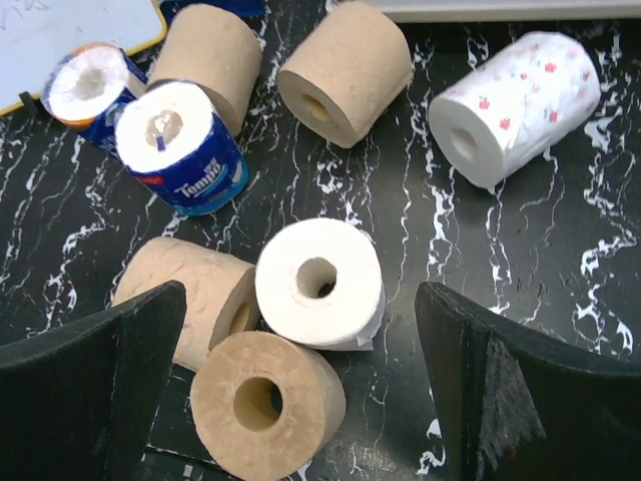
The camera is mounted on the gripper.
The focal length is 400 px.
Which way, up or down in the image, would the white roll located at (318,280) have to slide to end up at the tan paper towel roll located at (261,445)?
Down
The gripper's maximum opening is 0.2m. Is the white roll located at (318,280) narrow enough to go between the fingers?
Yes
